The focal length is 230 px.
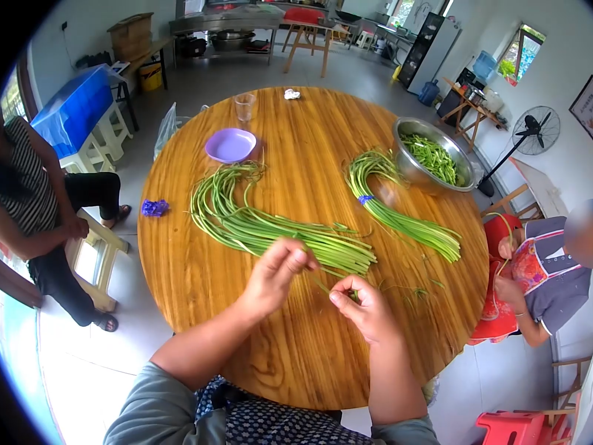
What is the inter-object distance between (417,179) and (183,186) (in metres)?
0.643

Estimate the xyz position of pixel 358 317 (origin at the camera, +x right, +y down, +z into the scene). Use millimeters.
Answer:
(89, 142, 310)

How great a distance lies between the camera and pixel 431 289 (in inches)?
18.29

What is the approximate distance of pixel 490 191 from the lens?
2.660 meters

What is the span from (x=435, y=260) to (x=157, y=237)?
679mm

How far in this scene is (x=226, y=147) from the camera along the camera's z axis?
59.6 cm

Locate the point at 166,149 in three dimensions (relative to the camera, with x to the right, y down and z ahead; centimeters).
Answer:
(-38.9, -21.2, 57.3)

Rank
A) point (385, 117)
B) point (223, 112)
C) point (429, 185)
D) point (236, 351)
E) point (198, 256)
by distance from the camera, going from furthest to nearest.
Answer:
point (385, 117)
point (223, 112)
point (429, 185)
point (198, 256)
point (236, 351)

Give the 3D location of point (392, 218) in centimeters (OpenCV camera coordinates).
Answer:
(23.6, -1.1, 52.8)

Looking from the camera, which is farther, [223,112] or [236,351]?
[223,112]

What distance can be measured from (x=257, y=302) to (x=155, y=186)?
1.390 ft

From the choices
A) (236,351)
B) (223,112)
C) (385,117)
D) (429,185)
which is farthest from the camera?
(385,117)

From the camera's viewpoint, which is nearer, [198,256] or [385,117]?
[198,256]

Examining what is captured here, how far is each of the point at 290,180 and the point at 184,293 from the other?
36.3 centimetres

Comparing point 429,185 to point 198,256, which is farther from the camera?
point 429,185

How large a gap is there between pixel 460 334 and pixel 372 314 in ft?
1.109

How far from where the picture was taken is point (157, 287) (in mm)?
387

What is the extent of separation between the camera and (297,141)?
65.9cm

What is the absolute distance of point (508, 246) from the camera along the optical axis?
0.481 meters

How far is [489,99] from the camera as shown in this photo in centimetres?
188.9

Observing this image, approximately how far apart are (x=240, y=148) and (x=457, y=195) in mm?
748

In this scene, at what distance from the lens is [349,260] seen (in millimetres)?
465

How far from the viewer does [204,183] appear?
0.519 meters
